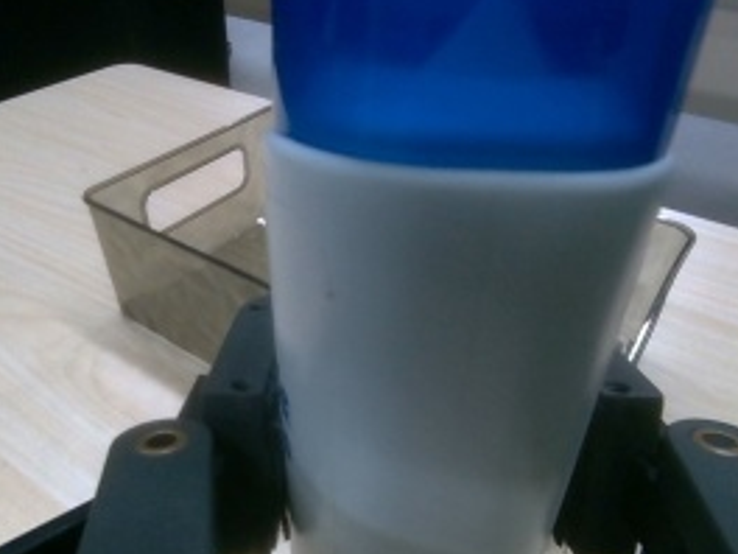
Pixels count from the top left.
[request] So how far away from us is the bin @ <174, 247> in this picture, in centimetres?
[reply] 26.9 centimetres
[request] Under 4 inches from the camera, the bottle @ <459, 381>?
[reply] yes
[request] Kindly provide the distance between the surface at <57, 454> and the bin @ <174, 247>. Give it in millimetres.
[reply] 108 millimetres
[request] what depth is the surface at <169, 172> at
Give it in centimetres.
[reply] 34.1 centimetres
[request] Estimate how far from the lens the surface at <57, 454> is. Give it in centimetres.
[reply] 26.7 centimetres
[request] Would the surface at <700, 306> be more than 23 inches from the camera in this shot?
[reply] no
